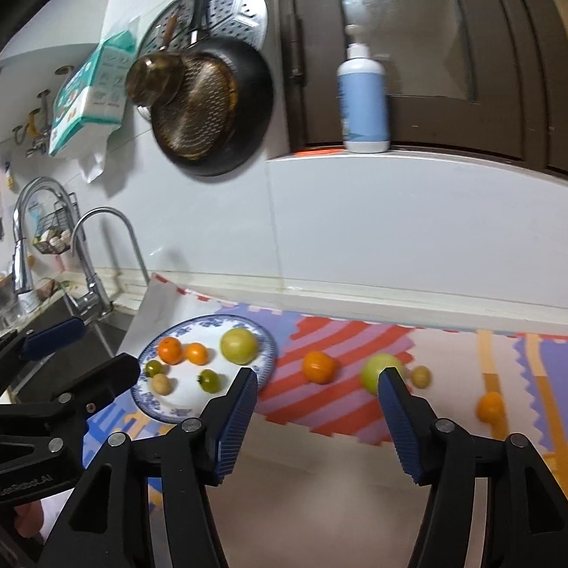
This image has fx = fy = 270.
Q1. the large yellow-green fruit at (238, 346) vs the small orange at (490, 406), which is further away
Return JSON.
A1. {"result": "large yellow-green fruit"}

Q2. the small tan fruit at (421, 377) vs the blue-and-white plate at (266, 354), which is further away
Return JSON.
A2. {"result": "blue-and-white plate"}

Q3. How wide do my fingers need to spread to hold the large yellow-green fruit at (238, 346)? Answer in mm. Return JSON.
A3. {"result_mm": 53}

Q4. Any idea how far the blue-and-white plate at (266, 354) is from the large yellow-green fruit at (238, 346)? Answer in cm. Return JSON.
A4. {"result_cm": 4.1}

